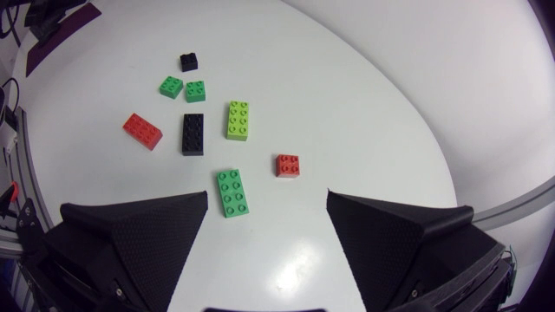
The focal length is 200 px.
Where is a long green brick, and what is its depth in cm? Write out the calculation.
Position in the image: (231, 191)
Endpoints: (219, 196), (243, 190)
Size in pixels = √((243 - 219)² + (196 - 190)²) = 25 px
Physical size ≈ 3.3 cm
Distance = focal length · physical size / size in pixels = 200 · 3.3 / 25 = 26.4 cm
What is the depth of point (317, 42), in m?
0.496
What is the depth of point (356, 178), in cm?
34.3
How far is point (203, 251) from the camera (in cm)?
22.9
